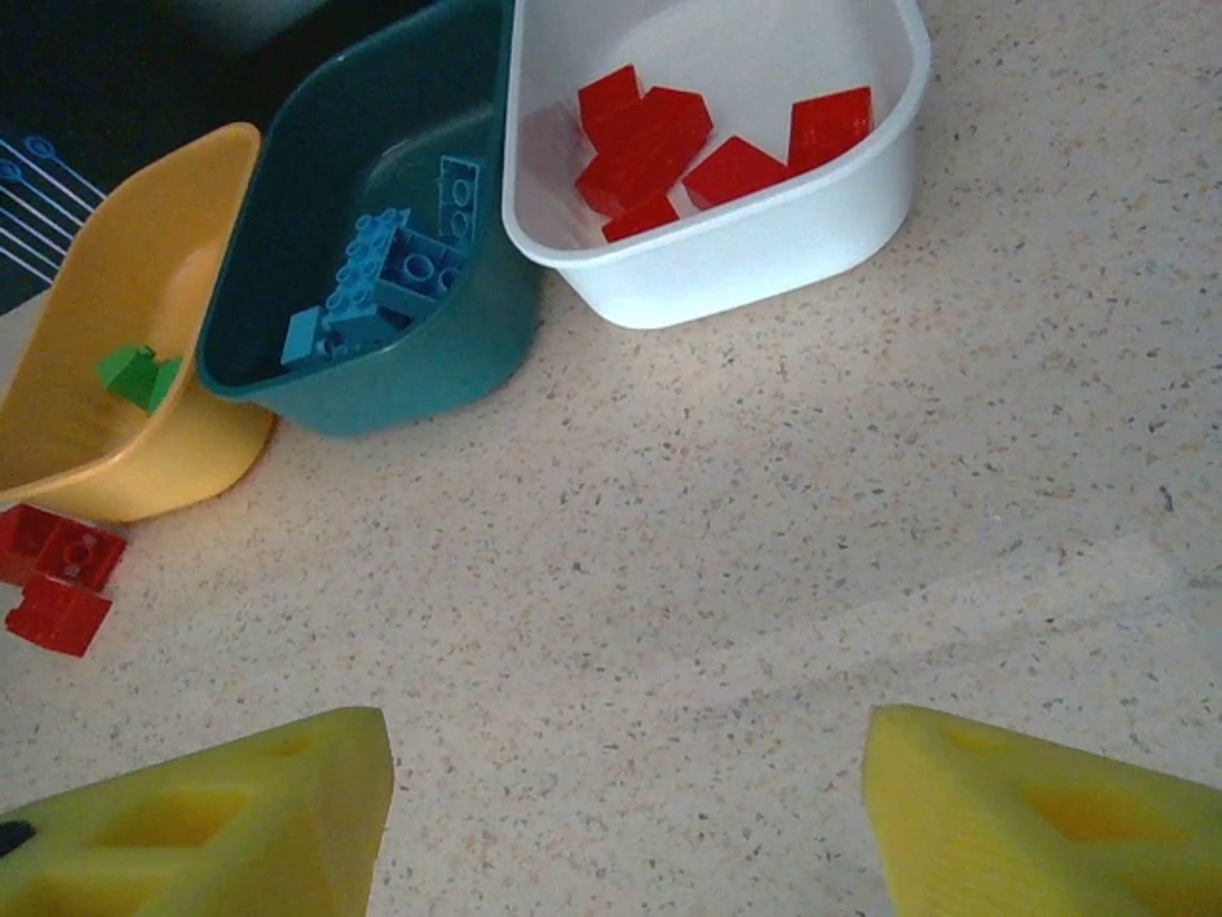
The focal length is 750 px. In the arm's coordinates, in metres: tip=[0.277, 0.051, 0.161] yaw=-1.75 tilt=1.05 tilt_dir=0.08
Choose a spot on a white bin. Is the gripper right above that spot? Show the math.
White bin: at (757, 56)
Spot straight below the gripper: (844, 833)
Gap right in the image ≈ 0.016 m, after correcting for the viewing angle (in raw pixels, the point is left of the landing spot)
Gap up in the image ≈ 0.348 m
Image right, in the arm's axes = (cos(yaw), sin(yaw)) = (cos(-1.75), sin(-1.75)) = (-0.178, -0.984)
Image up, in the arm's axes = (-sin(yaw), cos(yaw)) = (0.984, -0.178)
Move = gap right × image right + gap up × image up = 0.016 × (-0.178, -0.984) + 0.348 × (0.984, -0.178) = (0.340, -0.078) m
New position = tip + move = (0.277, 0.051) + (0.340, -0.078) = (0.617, -0.027) m
Length of the move = √(0.340² + (-0.078)²) = 0.349 m
Lined up (within 0.02 m)? 0.349 ≥ 0.02, so no
